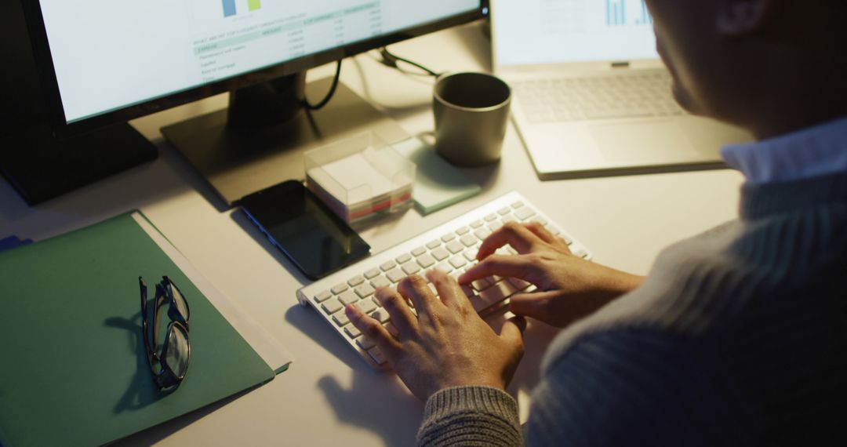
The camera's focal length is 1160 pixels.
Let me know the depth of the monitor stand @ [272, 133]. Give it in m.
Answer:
1.39
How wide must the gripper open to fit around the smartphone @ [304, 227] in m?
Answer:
0.07
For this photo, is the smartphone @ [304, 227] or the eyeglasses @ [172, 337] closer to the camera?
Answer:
eyeglasses
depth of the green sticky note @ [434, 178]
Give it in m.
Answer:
1.35
